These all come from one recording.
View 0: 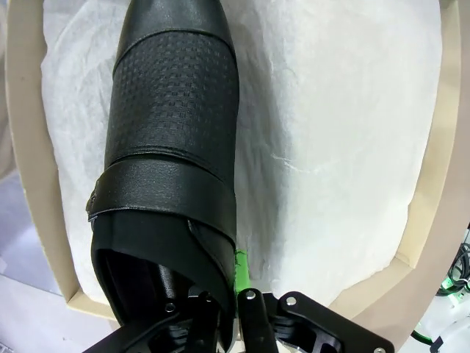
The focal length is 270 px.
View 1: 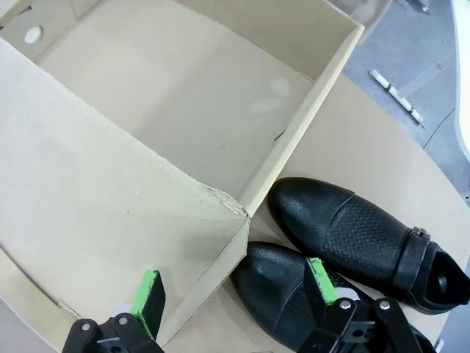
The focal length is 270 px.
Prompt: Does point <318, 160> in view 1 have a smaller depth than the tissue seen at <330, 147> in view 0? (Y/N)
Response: N

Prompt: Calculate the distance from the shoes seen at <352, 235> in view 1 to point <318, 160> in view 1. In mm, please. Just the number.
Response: 101

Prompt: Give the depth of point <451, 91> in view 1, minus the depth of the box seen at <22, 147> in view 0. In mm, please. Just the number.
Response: 1444

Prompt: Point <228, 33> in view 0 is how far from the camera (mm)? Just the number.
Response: 122

